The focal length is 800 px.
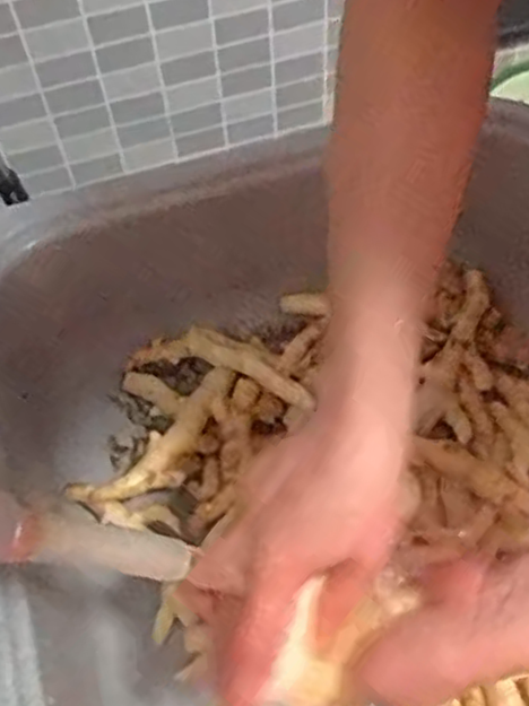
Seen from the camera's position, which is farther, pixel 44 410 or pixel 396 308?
pixel 44 410

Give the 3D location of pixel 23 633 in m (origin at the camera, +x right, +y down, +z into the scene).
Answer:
(-0.134, 0.156, 0.439)

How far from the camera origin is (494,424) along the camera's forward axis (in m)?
0.647

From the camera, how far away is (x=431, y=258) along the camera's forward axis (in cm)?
39.1

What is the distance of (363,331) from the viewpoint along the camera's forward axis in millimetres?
380

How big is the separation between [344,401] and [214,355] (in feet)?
1.008

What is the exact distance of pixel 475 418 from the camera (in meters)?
0.648

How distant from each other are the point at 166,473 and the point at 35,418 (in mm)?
111

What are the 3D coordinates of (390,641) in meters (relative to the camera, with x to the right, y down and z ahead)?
(0.063, 0.144, 0.394)

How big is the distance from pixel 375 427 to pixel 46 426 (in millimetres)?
344

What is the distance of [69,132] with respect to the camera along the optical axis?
1.035m

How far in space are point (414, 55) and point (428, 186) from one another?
0.197 feet

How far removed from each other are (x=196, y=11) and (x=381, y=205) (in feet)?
2.257

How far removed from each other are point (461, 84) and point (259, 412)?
338mm

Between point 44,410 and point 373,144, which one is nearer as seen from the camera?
point 373,144

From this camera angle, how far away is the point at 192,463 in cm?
64.0

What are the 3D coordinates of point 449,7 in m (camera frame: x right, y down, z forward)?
(0.085, -0.159, 0.379)

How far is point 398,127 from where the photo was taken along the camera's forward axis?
388mm

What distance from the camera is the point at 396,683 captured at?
38.2cm

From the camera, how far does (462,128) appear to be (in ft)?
1.293

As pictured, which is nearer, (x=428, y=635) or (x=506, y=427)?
(x=428, y=635)
